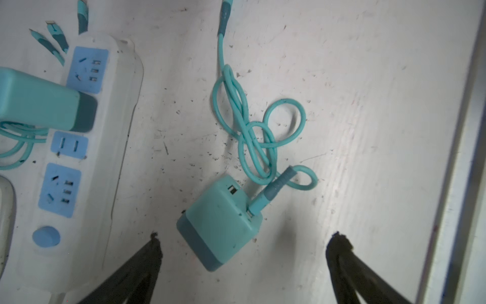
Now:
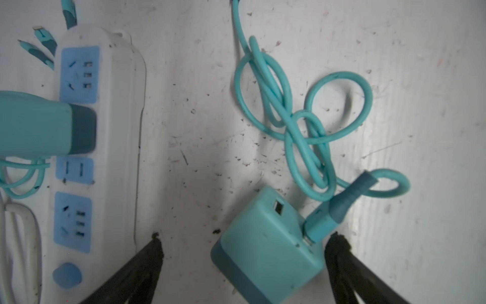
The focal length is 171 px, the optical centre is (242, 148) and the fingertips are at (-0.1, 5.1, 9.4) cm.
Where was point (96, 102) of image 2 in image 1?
[99, 93]
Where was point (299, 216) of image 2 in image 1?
[248, 199]
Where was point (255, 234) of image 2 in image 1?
[212, 205]
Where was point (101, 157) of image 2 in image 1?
[95, 137]
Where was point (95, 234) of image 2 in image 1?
[79, 202]
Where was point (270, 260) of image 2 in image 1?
[220, 225]
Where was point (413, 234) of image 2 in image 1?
[329, 221]
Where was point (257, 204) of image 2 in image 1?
[216, 184]
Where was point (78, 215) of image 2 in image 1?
[66, 184]
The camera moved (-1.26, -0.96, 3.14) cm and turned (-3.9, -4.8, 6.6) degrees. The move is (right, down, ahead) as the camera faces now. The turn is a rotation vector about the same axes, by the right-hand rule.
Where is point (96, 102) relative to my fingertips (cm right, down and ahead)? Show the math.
In image 1: (99, 93)
Lens distortion: small
With the camera's turn undone = (99, 93) rotated by (3.9, 4.8, -6.6) degrees = (114, 99)
Disparity in x = 114 − 96 = 18 px
Pixels from centre = 114 − 242 = -128 px
Depth = (focal length × move right − pixels from centre × move ahead) / disparity = (171 × (-1.26) − (-128) × 3.14) / 18 = (-215.46 − (-401.92)) / 18 = 186.46 / 18 = 10.4 cm
Right of the camera ≈ -8.9 cm
Down from the camera ≈ -2.6 cm
Offset = (right, down, depth) − fingertips = (-8.9, -2.6, 10.4) − (-0.1, 5.1, 9.4) = (-8.8, -7.7, 1.0) cm
Between the fingers? no
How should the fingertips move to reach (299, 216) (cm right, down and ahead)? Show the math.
In image 1: (248, 199)
Lens distortion: small
With the camera's turn undone = (248, 199) rotated by (3.9, 4.8, -6.6) degrees = (267, 185)
Disparity in x = 267 − 299 = -32 px
Pixels from centre = 267 − 242 = 25 px
Depth = (focal length × move right − pixels from centre × move ahead) / disparity = (171 × (-1.26) − 25 × 3.14) / (-32) = (-215.46 − 78.5) / (-32) = -293.96 / (-32) = 9.2 cm
Right of the camera ≈ 3.1 cm
Down from the camera ≈ 3.5 cm
Offset = (right, down, depth) − fingertips = (3.1, 3.5, 9.2) − (-0.1, 5.1, 9.4) = (3.2, -1.6, -0.2) cm
Between the fingers? maybe
